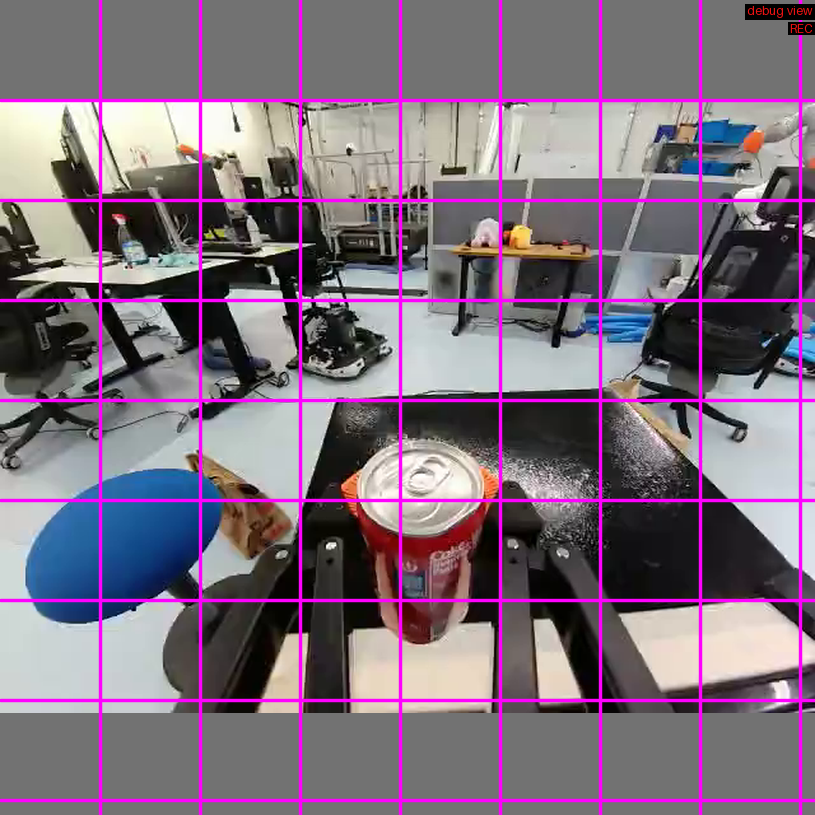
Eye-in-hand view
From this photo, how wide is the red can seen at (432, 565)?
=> ~0.05 m
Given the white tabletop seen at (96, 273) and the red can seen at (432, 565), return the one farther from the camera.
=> the white tabletop
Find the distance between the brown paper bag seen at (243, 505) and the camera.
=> ~0.98 m
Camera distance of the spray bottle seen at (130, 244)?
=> ~1.50 m
